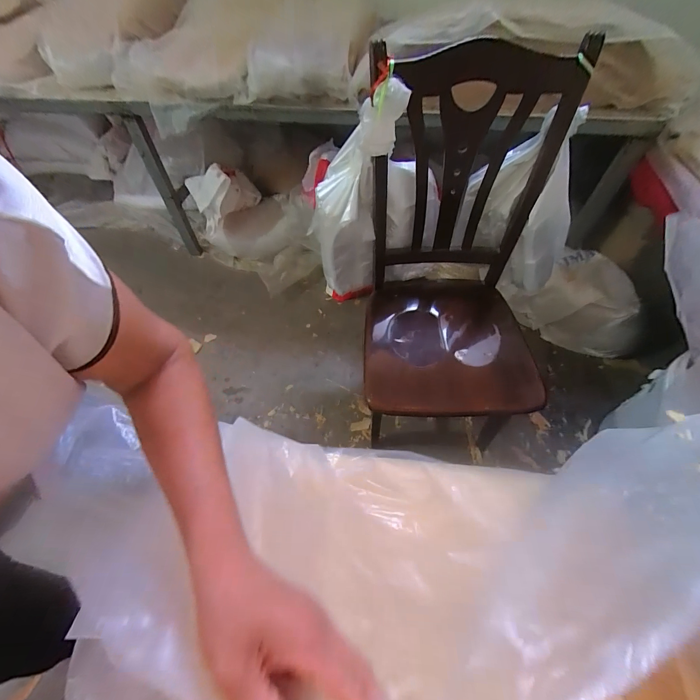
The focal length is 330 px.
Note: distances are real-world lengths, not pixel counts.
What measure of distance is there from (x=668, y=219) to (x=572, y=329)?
780 mm

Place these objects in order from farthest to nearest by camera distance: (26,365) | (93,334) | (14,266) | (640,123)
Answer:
(640,123) → (93,334) → (26,365) → (14,266)

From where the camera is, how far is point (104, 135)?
2023 millimetres

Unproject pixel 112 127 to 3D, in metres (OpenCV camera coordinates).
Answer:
(-1.458, -1.363, 1.994)

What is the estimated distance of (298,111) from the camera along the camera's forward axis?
110.9 cm

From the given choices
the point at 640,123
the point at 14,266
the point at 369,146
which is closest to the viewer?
the point at 14,266

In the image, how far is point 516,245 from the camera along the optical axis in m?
0.851

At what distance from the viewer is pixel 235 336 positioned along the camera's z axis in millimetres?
1442

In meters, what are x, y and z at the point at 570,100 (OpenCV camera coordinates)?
(0.402, -0.453, 0.606)

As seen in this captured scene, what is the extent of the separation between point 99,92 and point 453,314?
1537 millimetres

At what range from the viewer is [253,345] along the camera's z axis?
1.408 meters

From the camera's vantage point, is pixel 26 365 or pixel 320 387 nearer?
pixel 26 365

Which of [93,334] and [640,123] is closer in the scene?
[93,334]

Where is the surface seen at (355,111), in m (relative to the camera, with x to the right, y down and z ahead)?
(0.017, -0.809, 1.117)

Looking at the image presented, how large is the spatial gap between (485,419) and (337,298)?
0.807 m

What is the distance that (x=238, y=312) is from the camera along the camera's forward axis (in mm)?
1512

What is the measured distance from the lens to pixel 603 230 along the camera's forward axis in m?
1.257

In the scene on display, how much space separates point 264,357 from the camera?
4.434 feet

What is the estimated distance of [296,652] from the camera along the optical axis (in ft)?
0.674

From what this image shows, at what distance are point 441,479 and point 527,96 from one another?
2.322 ft

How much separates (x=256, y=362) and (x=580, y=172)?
4.273 ft

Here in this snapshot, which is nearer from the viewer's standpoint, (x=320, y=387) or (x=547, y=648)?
(x=547, y=648)

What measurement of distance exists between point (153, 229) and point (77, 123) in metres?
0.916
